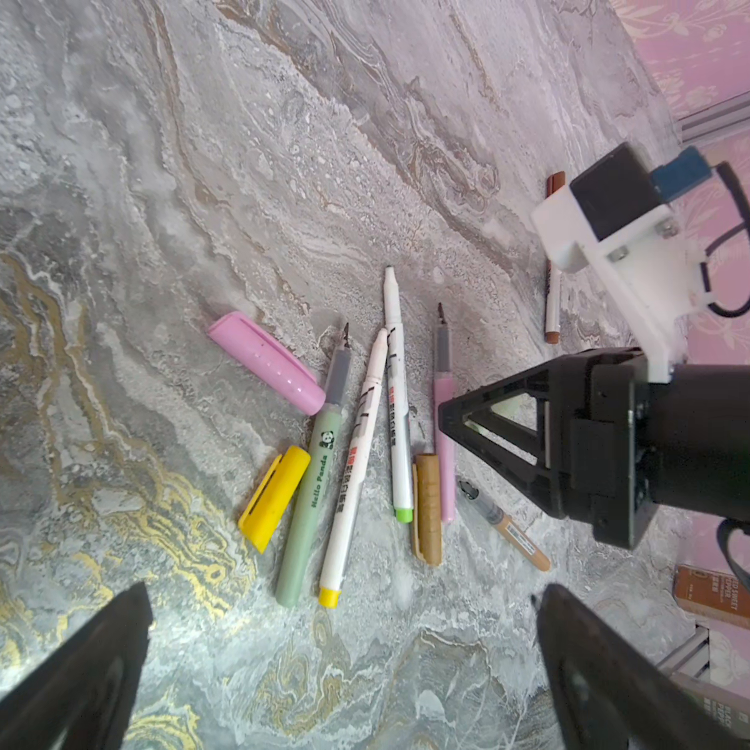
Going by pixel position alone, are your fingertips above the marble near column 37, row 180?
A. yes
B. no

B. no

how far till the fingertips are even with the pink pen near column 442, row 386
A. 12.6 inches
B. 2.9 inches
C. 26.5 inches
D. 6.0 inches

D. 6.0 inches

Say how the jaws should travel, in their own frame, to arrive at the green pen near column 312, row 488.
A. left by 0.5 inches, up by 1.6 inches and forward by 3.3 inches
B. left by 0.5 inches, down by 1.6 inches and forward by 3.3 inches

B. left by 0.5 inches, down by 1.6 inches and forward by 3.3 inches

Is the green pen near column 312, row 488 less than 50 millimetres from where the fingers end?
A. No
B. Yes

A. No

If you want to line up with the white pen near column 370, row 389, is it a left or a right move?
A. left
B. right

B. right

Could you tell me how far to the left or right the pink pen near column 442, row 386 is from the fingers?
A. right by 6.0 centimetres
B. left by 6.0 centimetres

A. right by 6.0 centimetres

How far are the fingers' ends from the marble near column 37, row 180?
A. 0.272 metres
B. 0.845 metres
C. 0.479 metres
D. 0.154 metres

D. 0.154 metres

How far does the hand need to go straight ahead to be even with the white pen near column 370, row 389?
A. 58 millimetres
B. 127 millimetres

B. 127 millimetres

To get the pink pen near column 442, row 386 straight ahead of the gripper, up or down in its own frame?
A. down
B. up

A. down

